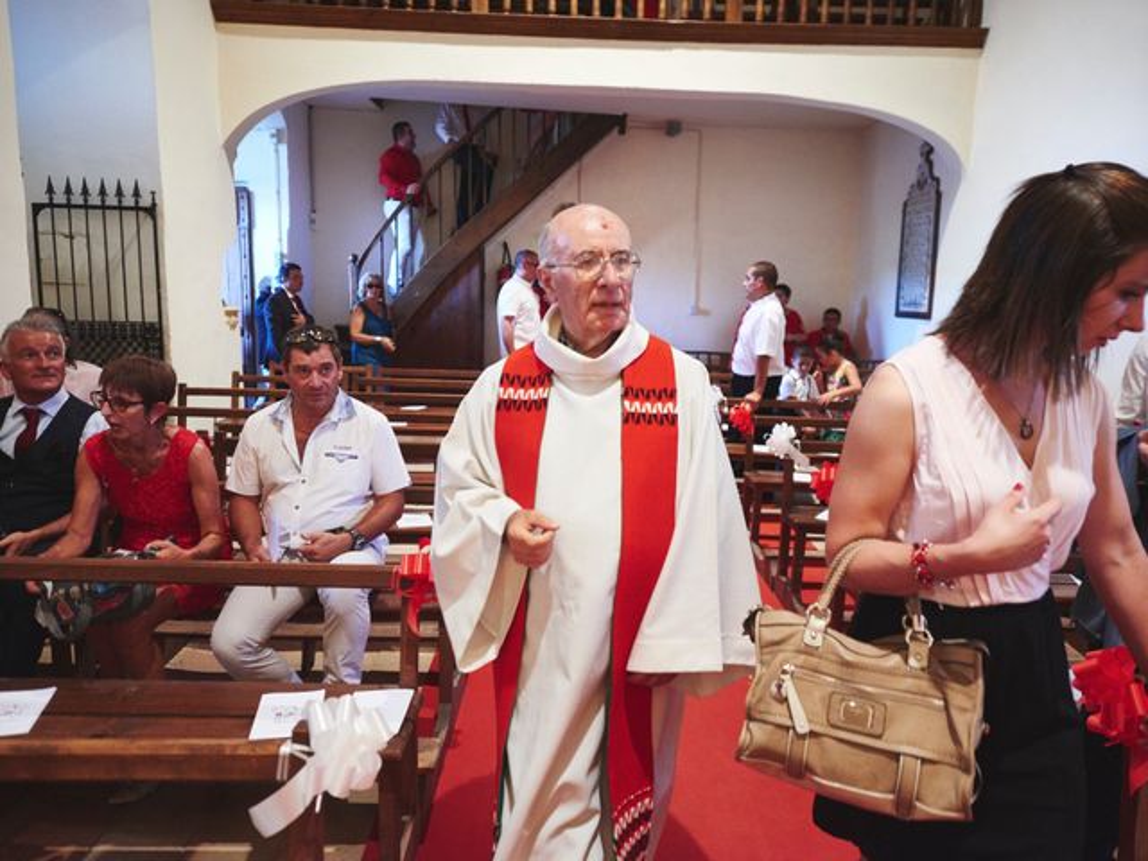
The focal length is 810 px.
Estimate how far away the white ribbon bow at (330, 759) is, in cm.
155.3
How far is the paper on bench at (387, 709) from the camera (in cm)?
193.1
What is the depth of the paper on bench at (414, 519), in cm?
360.7
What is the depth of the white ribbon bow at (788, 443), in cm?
422.7
